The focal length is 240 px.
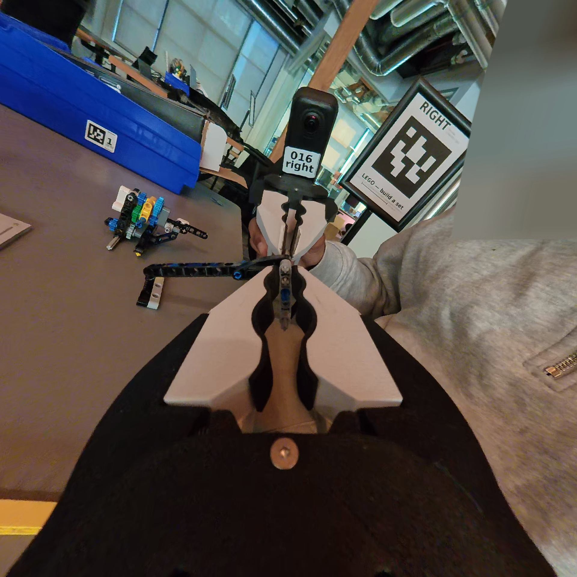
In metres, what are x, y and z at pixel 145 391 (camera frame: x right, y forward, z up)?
(-0.039, 0.066, -0.028)

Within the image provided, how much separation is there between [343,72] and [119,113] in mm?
5757

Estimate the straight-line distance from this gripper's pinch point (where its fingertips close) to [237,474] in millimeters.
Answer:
117

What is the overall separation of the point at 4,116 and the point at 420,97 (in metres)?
0.829

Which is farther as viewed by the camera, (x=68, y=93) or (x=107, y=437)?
(x=68, y=93)

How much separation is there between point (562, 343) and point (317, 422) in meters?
0.194

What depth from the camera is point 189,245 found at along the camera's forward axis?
0.338 metres

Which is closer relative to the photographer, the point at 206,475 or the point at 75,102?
the point at 206,475

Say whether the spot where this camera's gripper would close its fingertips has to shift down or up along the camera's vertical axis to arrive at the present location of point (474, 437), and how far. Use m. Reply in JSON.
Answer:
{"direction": "down", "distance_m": 0.049}

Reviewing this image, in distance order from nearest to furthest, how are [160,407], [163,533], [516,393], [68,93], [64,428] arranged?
[163,533] < [160,407] < [64,428] < [516,393] < [68,93]

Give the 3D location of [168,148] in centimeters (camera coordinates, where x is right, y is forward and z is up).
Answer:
(-20.4, 41.1, 23.8)

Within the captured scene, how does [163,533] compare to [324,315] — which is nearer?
[163,533]

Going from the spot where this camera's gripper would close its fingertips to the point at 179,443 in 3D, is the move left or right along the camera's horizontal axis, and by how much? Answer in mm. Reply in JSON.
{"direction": "left", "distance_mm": 23}

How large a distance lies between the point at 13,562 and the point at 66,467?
1.18 inches

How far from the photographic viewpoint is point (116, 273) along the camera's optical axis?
224mm

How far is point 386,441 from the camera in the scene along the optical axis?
5.2 centimetres

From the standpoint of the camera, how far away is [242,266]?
0.162 m

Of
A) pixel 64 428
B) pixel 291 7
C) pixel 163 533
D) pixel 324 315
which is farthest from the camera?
pixel 291 7

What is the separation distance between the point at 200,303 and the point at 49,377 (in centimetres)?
13.2

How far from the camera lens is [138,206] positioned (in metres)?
0.249

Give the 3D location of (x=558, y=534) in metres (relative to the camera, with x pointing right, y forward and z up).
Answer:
(0.140, 0.126, -0.128)

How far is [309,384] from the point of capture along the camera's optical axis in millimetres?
72

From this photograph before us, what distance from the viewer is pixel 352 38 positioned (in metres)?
2.204

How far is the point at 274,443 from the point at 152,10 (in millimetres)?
7314

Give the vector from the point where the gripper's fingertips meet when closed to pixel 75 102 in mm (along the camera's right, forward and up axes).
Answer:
(-315, 205, 260)

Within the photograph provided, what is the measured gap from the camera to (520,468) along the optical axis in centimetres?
14.8

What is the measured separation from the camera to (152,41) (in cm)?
472.7
